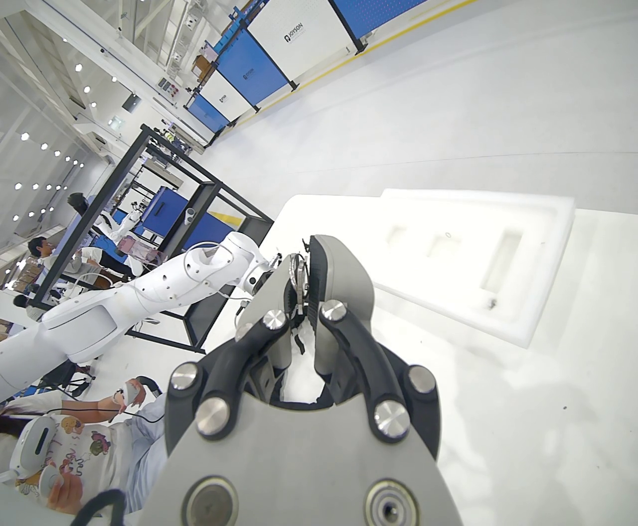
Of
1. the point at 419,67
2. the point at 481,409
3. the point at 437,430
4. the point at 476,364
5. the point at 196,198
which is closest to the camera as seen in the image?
the point at 437,430

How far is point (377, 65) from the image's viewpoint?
6.984ft

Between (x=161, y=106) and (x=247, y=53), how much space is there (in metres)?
2.392

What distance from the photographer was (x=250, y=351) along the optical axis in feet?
0.249

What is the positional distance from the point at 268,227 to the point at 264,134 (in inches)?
102.63

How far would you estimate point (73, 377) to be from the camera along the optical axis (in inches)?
117.79

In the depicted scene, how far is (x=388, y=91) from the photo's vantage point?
5.906 feet

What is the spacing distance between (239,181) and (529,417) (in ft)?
10.402

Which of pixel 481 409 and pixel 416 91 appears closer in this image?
pixel 481 409

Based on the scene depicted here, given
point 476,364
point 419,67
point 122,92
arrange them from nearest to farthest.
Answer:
point 476,364
point 419,67
point 122,92

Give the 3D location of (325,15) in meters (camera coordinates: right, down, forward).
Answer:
(0.160, -2.509, 2.354)

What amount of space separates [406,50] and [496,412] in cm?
260.4

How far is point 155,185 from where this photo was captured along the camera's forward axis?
4.374m

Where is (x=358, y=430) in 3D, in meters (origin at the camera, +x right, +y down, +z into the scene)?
(0.012, 0.044, 0.057)

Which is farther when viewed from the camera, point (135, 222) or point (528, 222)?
point (135, 222)

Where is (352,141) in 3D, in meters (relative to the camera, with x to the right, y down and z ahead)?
(0.317, -0.848, 1.782)

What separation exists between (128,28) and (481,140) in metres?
6.132

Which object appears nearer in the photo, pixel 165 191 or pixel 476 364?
pixel 476 364

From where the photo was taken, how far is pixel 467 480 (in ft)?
0.834

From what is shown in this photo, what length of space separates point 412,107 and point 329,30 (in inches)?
71.91

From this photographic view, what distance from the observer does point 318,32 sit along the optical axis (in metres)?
2.539

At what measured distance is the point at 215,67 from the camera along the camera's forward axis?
3.499 m

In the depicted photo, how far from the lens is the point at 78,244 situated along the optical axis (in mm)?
837
